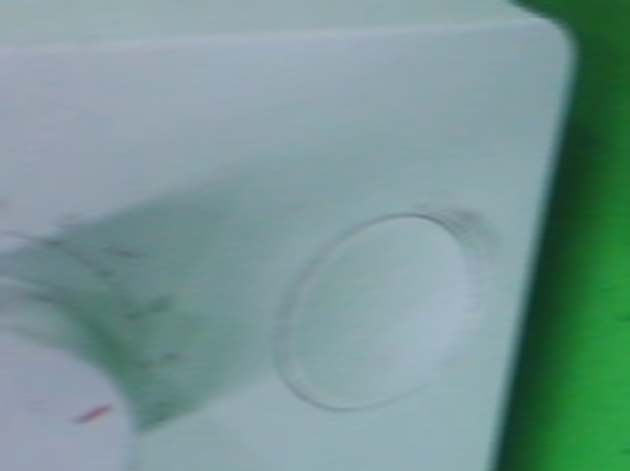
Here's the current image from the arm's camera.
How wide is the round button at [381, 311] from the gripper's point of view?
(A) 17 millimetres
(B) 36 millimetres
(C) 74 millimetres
(B) 36 millimetres

